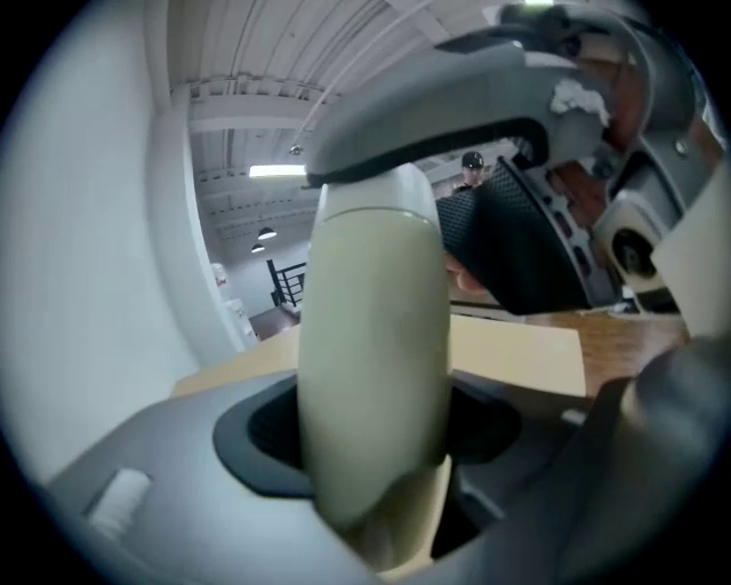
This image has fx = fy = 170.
Seen from the camera, the point at <401, 385> lies at a depth of 64 mm.
The point at <332, 361> and the point at <358, 343> are 14 mm apart.
The photo places the point at <358, 343> at a depth of 66 mm.
The range from the camera to the point at <332, 361> is 68 mm.
Relative to the camera, the point at <490, 368> sits at a depth of 309 mm.
Along the camera's viewing axis, the point at <286, 135> is 1829 mm out.
The distance from the camera to the point at <353, 290> is 69 mm.
